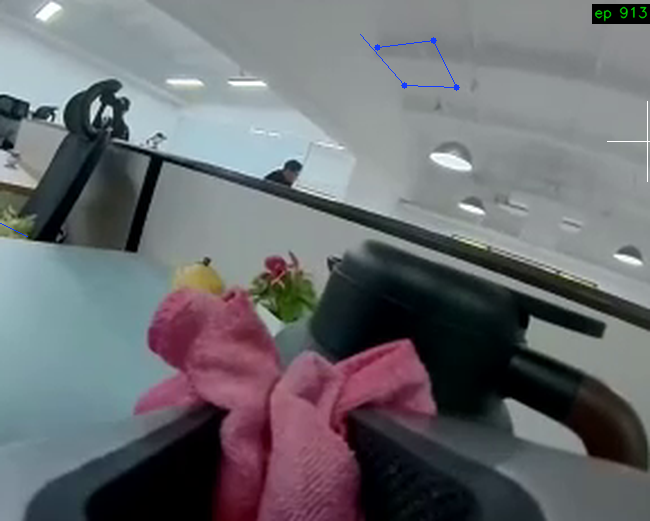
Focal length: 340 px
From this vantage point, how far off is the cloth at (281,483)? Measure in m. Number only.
0.087
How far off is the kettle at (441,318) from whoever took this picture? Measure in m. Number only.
0.120
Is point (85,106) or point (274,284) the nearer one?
point (274,284)
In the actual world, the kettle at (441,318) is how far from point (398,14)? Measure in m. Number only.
4.479
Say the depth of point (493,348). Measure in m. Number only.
0.119
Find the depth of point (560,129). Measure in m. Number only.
4.161
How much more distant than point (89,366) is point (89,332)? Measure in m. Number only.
0.057
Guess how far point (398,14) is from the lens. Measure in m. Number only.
3.423
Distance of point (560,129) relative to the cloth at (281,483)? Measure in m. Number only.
5.610
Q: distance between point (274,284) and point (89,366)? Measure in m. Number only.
0.255
